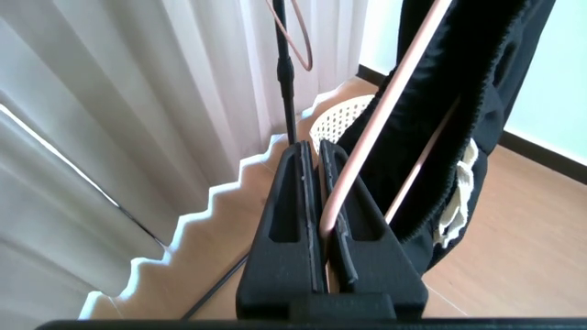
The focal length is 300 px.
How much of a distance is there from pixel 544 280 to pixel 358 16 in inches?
49.12

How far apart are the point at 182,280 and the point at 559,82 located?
5.203 ft

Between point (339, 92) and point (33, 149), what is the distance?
4.333 feet

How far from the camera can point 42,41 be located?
0.570 metres

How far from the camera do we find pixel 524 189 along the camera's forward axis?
126.4 centimetres

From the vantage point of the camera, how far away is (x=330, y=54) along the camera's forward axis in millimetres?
1338

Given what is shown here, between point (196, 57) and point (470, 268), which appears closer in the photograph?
point (196, 57)

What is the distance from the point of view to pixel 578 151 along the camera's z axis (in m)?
1.186

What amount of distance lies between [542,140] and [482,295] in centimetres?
71.1

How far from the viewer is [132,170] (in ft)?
3.006

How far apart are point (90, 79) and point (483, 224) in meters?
1.400

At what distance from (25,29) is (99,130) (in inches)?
10.71

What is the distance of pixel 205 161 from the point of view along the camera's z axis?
1.128 meters

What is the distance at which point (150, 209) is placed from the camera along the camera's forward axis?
105.1cm

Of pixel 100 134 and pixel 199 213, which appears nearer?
pixel 100 134

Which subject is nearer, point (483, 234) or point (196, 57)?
point (196, 57)

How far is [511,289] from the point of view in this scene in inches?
41.01

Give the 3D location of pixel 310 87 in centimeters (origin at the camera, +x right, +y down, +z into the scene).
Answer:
(9.2, -36.1, 139.0)

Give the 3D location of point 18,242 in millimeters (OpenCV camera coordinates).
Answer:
(-674, 192, 736)

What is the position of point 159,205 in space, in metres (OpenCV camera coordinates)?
(-0.480, 0.148, 1.091)

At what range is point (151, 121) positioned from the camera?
844mm
